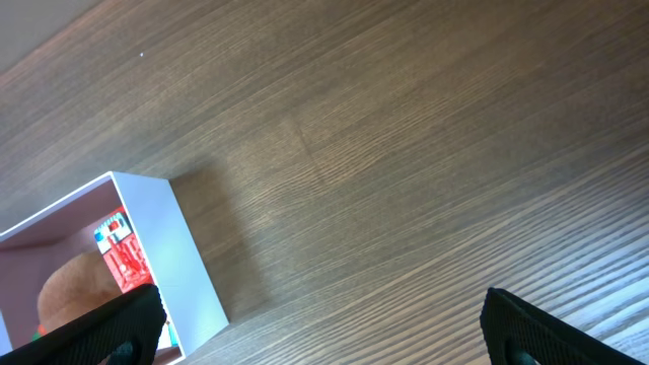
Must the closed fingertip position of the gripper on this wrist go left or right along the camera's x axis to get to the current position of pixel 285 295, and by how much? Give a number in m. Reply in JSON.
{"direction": "left", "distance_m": 0.040}

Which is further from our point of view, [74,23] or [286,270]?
[74,23]

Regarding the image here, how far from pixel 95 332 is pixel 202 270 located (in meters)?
0.337

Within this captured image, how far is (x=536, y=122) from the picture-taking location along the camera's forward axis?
1.126ft

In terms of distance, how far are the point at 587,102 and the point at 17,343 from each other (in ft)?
2.119

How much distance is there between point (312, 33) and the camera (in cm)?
39.4

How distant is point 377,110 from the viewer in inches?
14.67

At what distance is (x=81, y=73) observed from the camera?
0.445 meters

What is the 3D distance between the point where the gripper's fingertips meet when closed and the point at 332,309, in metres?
0.286

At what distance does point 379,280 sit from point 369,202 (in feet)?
0.278

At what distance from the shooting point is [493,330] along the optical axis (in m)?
0.088

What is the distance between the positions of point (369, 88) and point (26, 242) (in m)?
0.437

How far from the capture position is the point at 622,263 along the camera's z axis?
318 millimetres

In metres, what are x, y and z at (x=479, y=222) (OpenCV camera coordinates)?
(0.165, 0.043, 0.343)

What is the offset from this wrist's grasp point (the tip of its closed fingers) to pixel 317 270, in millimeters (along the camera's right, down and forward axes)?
(-4, 64, 272)

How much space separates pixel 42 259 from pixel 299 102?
37.6cm

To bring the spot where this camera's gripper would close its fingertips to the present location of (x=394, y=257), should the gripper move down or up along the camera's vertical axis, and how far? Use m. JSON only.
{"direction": "down", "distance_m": 0.047}

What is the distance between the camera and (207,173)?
40.0cm

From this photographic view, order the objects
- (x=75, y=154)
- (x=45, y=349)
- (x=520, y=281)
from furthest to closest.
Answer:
(x=75, y=154) → (x=520, y=281) → (x=45, y=349)

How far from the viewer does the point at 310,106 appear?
1.267ft

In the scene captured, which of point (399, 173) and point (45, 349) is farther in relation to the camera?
point (399, 173)

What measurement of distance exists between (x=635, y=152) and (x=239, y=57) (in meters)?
0.441

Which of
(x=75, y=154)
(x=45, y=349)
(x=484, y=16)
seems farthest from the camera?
(x=75, y=154)

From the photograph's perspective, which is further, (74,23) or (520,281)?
(74,23)

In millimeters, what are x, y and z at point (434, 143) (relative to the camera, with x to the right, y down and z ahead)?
(123, -41, 359)

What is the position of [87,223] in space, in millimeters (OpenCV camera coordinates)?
(-296, 54, 413)

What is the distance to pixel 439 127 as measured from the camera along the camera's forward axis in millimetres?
359
